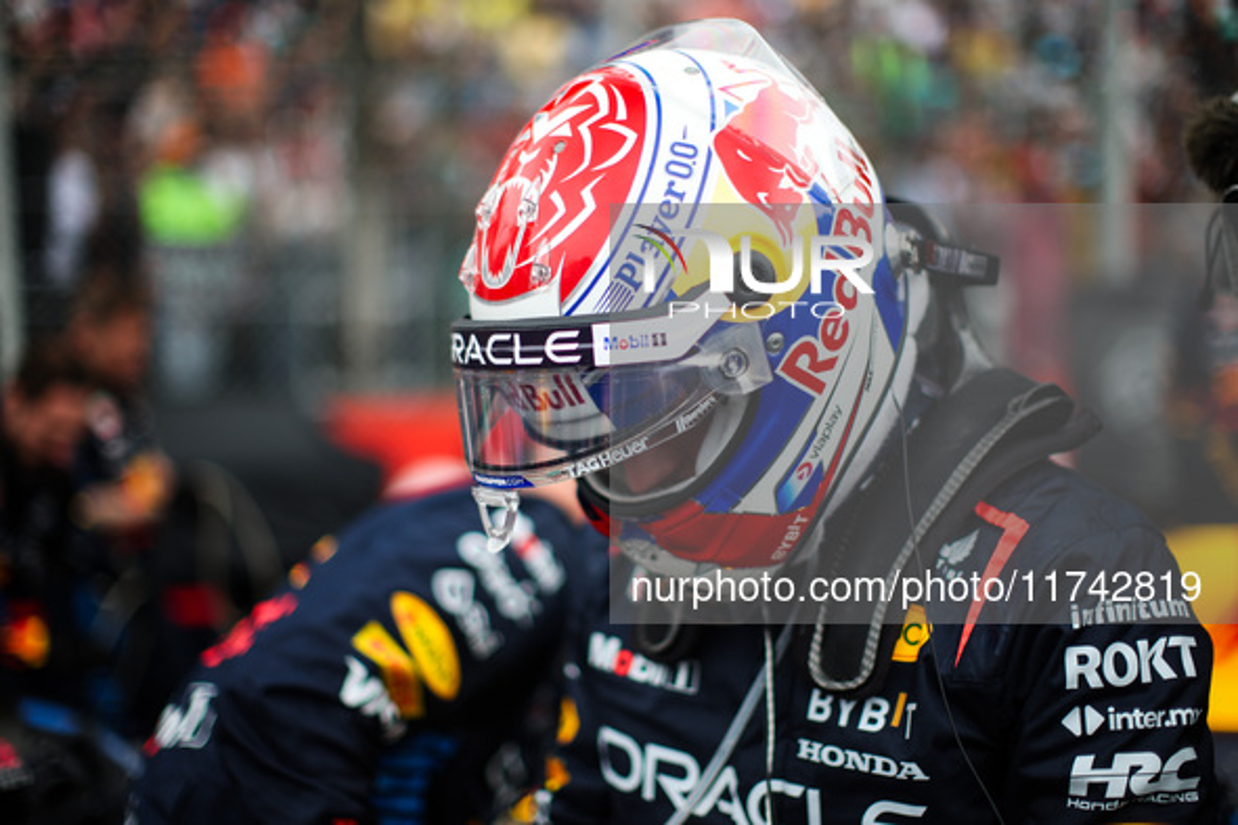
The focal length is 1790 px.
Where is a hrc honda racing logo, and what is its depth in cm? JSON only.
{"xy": [1132, 779], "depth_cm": 99.3}
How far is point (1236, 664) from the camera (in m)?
1.091
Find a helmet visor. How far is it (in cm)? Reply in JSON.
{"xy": [587, 394], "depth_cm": 107.3}
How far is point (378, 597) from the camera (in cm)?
139.1
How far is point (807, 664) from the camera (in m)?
1.104
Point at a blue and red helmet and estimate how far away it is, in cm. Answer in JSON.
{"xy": [688, 302], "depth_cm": 106.0}
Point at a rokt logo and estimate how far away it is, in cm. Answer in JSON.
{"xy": [1130, 662], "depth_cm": 100.3}
